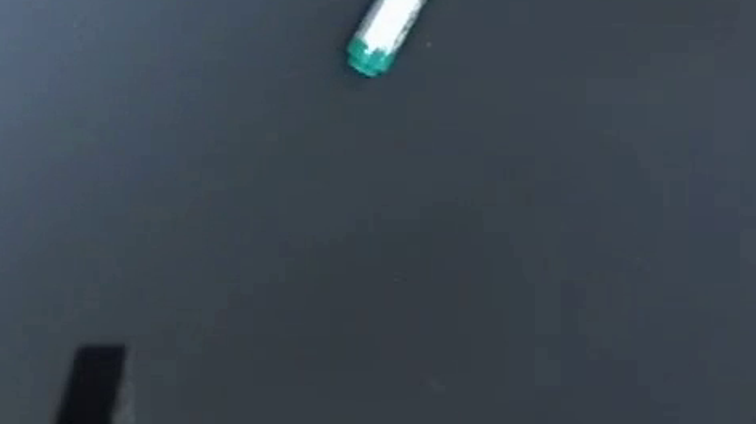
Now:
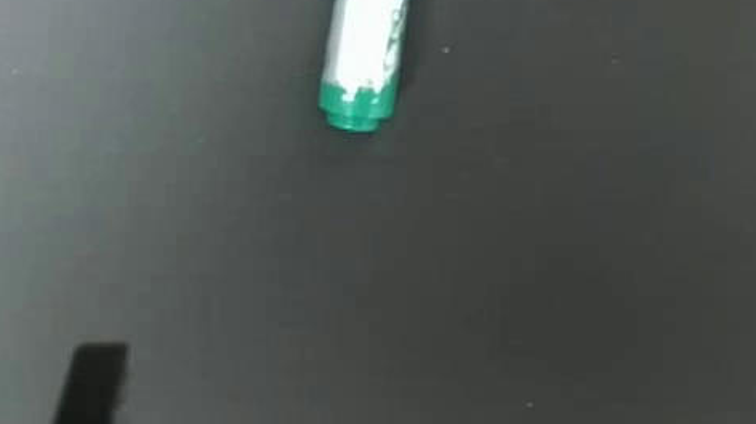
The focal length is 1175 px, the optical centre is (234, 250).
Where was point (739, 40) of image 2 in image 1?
[593, 98]
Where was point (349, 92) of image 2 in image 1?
[373, 47]
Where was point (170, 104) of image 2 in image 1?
[255, 18]
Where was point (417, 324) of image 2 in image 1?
[349, 206]
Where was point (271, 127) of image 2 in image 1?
[309, 53]
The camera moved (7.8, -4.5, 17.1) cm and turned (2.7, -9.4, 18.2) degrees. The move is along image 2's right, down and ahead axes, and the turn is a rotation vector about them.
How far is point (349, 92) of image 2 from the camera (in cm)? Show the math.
Match in image 1: (373, 47)
Lens distortion: small
With the camera's turn undone = (373, 47) rotated by (-2.7, 9.4, -18.2) degrees = (505, 33)
Parallax in x = 505 − 349 = 156 px
Pixels from centre = 505 − 234 = 271 px
Depth = (focal length × move right − pixels from centre × move ahead) ÷ parallax = (1175 × 7.8 − 271 × 17.1) ÷ 156 = (9165 − 4634.1) ÷ 156 = 4530.9 ÷ 156 = 29.0 cm
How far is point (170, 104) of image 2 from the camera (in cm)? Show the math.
Match in image 1: (255, 18)
Lens distortion: small
With the camera's turn undone = (255, 18) rotated by (-2.7, 9.4, -18.2) degrees = (380, 47)
Parallax in x = 380 − 170 = 210 px
Pixels from centre = 380 − 234 = 146 px
Depth = (focal length × move right − pixels from centre × move ahead) ÷ parallax = (1175 × 7.8 − 146 × 17.1) ÷ 210 = (9165 − 2496.6) ÷ 210 = 6668.4 ÷ 210 = 31.8 cm
